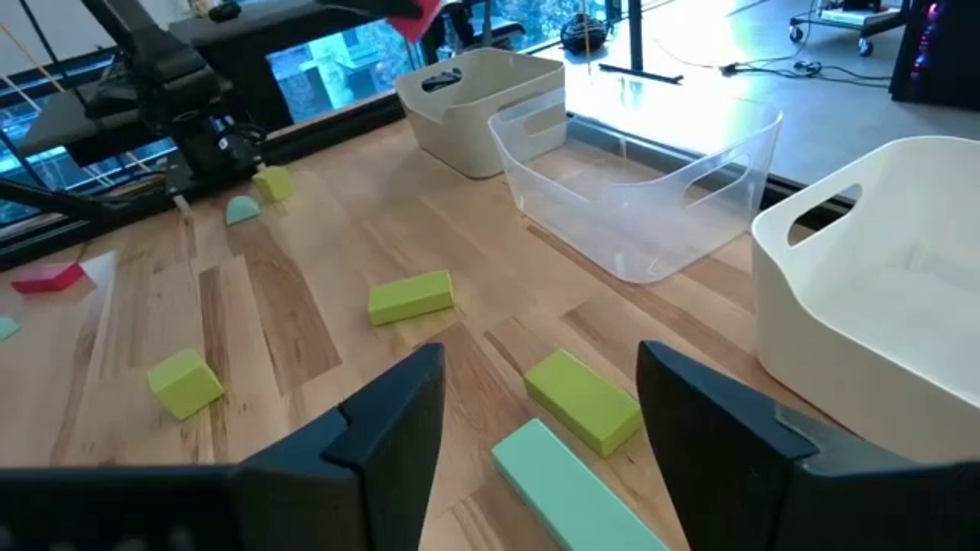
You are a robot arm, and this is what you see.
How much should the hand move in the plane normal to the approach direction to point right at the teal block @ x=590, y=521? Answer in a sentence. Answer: The gripper should go 1.1 inches to the right and 4.4 inches down.
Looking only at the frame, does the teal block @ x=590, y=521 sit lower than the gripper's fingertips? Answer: Yes.
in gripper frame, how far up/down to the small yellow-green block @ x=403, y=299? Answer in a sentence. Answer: You'd move 3.4 inches down.
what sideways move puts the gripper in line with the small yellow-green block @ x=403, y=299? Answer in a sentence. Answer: My estimate is 3.2 inches to the left.
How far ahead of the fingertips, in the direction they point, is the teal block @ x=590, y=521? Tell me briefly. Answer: Close to 2.4 inches.
